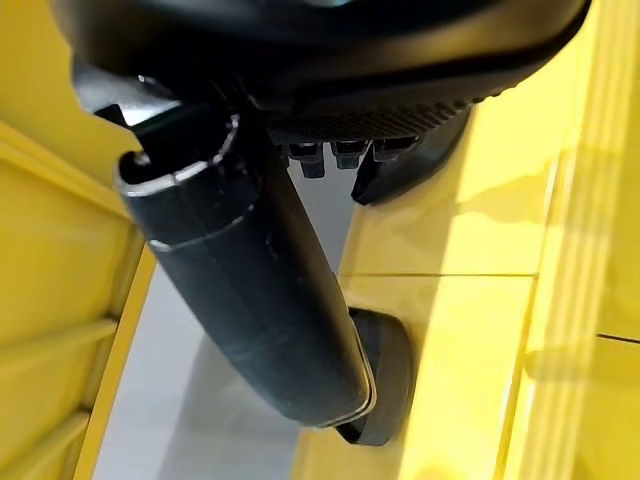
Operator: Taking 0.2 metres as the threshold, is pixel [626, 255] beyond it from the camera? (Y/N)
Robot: Y.
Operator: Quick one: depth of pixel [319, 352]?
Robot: 0.080 metres.
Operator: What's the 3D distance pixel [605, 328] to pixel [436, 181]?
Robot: 0.209 metres.
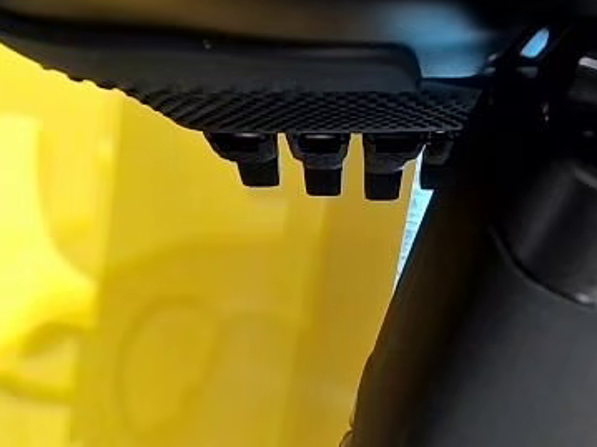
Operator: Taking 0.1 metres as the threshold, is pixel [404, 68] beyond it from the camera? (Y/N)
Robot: N.
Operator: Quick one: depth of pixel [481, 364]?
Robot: 0.060 metres.
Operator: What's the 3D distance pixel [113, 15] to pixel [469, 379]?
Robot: 0.059 metres.
